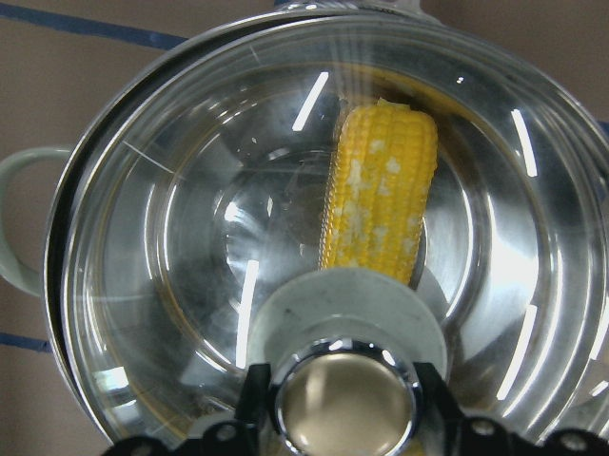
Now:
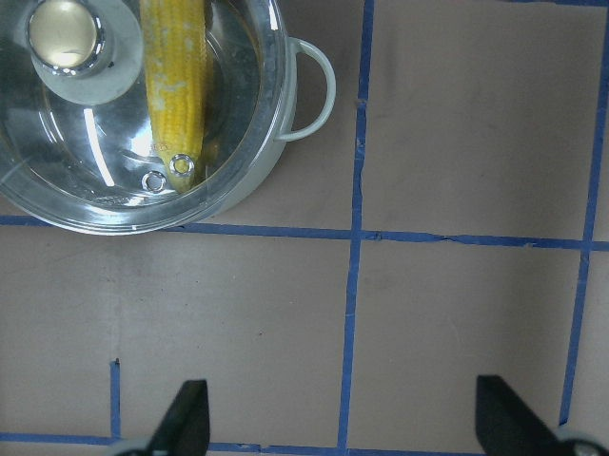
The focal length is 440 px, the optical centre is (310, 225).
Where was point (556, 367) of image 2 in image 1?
out of view
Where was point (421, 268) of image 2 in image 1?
out of view
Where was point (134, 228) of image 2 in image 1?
out of view
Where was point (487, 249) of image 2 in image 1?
out of view
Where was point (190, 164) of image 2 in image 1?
hidden
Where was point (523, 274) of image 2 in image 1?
out of view
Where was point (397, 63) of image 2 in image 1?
out of view
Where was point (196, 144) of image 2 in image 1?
hidden
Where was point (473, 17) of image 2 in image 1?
out of view
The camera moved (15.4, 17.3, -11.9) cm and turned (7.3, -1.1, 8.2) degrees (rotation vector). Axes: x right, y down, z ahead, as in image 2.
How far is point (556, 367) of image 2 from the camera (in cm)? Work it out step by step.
Match in image 1: out of view, so can't triangulate
Depth ≈ 47.1 cm
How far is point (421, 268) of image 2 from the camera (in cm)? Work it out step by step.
Match in image 1: out of view, so can't triangulate
Depth ≈ 45.7 cm
